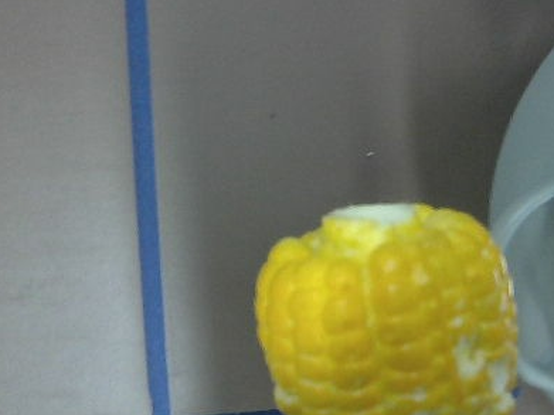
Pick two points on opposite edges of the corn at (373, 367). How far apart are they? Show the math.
True size: about 4.8 cm
Opposite edges: (268, 367), (516, 367)
Size in pixels = 516 - 268 = 248 px
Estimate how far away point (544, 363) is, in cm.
24.5
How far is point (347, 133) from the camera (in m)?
0.343
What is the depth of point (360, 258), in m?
0.119
